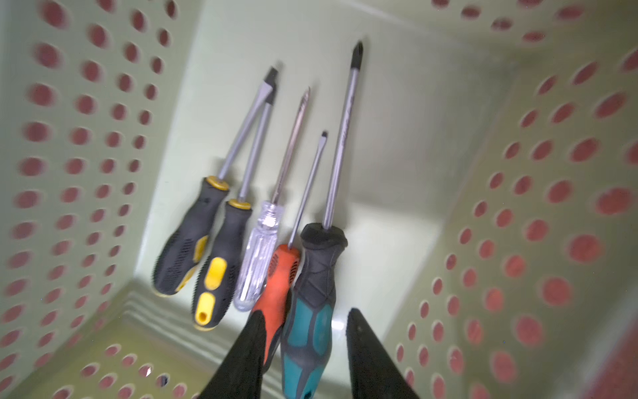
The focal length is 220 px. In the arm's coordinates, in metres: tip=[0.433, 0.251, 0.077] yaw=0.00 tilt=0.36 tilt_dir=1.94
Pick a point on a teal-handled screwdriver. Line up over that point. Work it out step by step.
Teal-handled screwdriver: at (316, 276)
Going straight down, the gripper lands at: (321, 278)
Error right in the picture ≈ -0.003 m
Error up in the picture ≈ 0.001 m
Picture right, in the arm's axes = (cos(yaw), sin(yaw)) = (cos(0.00), sin(0.00)) = (1.000, 0.000)
Picture up, in the arm's axes = (-sin(yaw), cos(yaw)) = (0.000, 1.000)
Move = error right · picture right + error up · picture up = -0.003 · (1.000, 0.000) + 0.001 · (0.000, 1.000) = (-0.003, 0.001) m
Goal = tip + move = (0.433, 0.251) + (-0.003, 0.001) = (0.430, 0.252) m
Length of the move = √((-0.003)² + 0.001²) = 0.003 m
Lined up before moving (within 0.02 m)? 0.003 < 0.02, so yes
